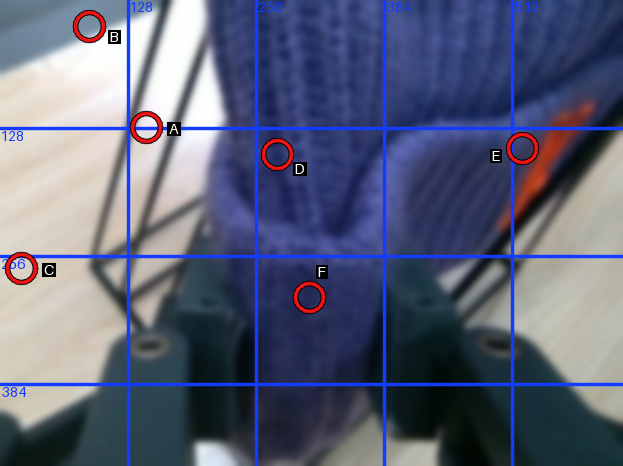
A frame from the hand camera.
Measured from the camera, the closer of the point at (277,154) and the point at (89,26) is the point at (277,154).
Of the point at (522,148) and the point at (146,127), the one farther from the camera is the point at (146,127).
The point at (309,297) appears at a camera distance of 0.074 metres.
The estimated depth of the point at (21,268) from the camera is 0.260 metres.
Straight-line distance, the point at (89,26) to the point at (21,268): 1.315 metres.
